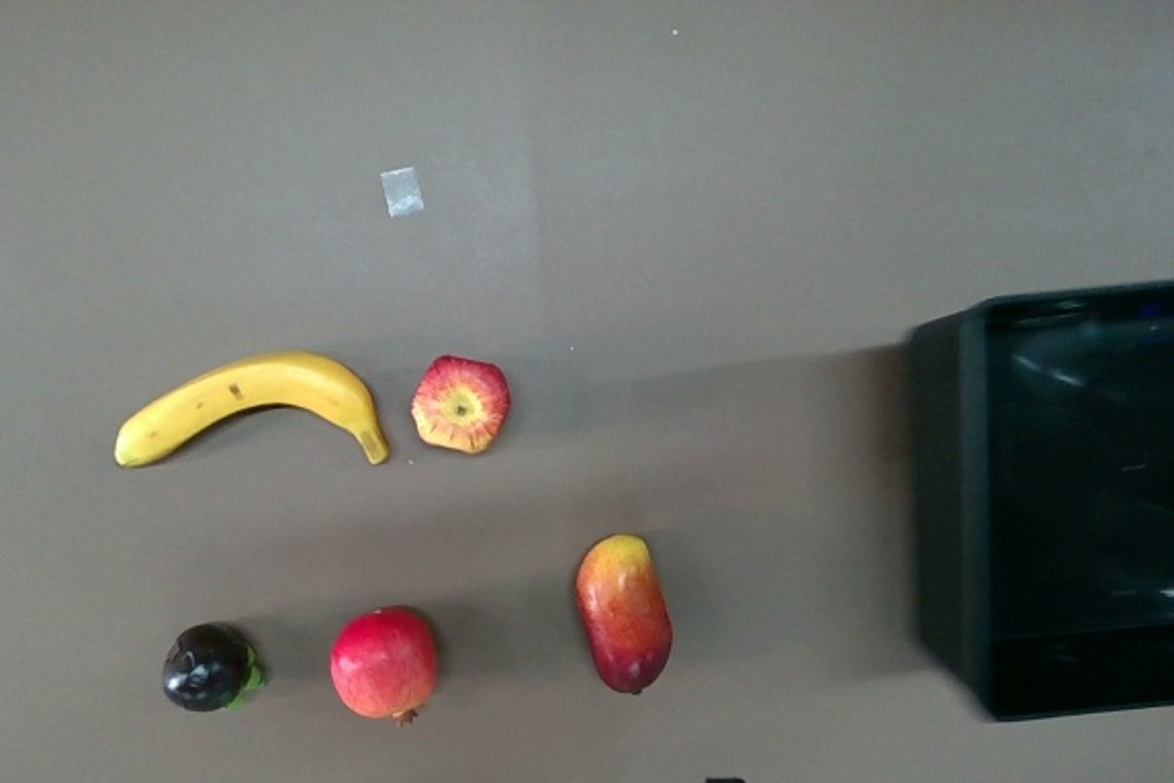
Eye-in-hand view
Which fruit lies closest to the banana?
The red and yellow apple
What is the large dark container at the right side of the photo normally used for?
Holding or storing items
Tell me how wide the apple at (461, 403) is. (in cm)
about 6 centimetres
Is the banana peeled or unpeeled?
Unpeeled
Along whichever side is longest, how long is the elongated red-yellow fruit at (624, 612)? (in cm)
about 12 centimetres
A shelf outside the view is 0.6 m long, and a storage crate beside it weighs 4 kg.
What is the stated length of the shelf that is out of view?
The shelf is stated to be 0.6 m long.
